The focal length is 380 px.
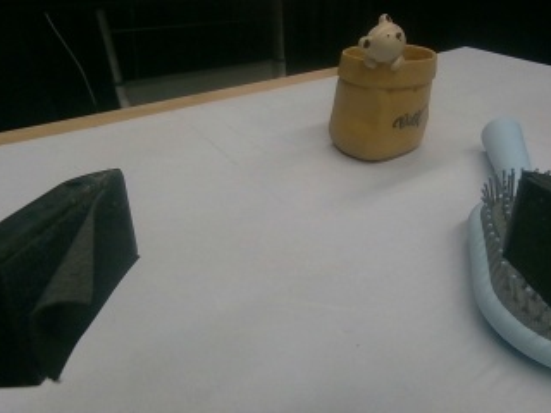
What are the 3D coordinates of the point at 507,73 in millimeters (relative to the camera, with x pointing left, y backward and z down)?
(-327, -502, -188)

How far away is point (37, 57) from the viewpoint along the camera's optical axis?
1.392 meters

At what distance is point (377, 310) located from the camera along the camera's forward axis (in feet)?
0.585

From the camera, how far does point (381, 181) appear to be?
27.7 cm

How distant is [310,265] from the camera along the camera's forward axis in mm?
206

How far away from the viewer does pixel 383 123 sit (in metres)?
0.281

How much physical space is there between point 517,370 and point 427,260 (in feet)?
0.230

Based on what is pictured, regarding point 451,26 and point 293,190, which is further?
point 451,26

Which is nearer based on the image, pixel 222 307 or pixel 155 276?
pixel 222 307

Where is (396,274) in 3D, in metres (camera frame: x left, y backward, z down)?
(-0.066, -0.197, 0.037)

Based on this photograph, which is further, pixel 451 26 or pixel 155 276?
pixel 451 26

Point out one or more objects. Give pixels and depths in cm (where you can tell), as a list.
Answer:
- hairbrush (498, 226)
- pot (383, 104): 27.4 cm

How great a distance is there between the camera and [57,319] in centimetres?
6.5

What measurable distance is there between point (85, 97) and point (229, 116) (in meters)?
1.385

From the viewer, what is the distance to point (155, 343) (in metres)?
0.171

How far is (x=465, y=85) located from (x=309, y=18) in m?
1.844

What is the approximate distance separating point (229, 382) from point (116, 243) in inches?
3.76

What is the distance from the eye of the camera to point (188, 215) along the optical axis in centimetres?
25.2
